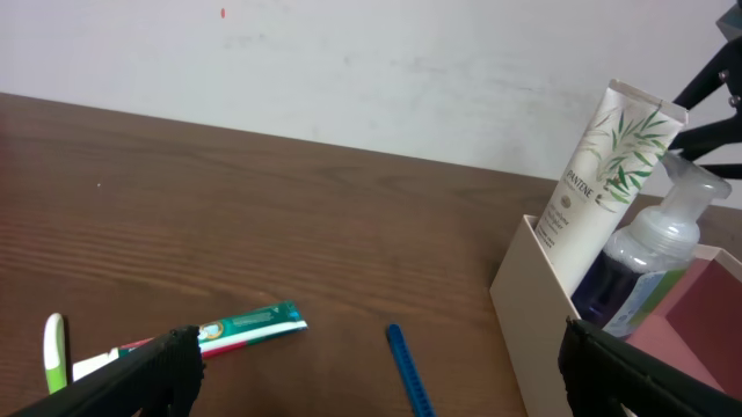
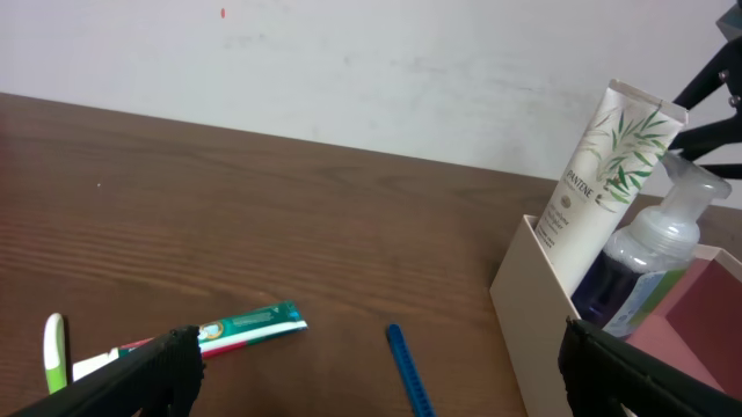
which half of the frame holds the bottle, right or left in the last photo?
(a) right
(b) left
(a) right
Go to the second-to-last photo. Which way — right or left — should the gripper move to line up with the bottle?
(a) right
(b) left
(a) right
